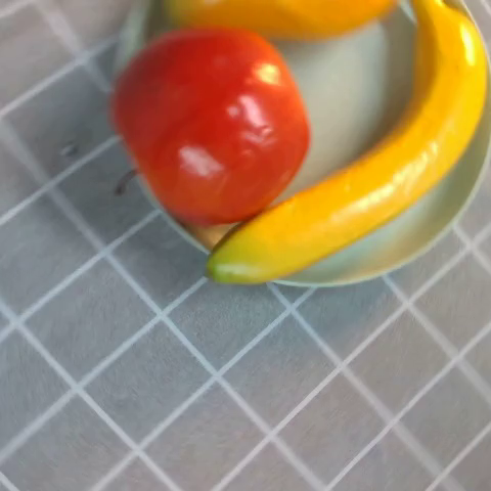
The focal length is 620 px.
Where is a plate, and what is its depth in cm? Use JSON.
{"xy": [450, 219], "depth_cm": 29.8}
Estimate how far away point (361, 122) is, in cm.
31.0
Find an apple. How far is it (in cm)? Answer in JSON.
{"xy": [210, 123], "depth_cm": 22.2}
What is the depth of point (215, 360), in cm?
29.1
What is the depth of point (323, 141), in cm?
30.5
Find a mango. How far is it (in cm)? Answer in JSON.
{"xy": [277, 15], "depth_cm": 26.2}
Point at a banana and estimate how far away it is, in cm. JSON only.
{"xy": [378, 174], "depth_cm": 26.1}
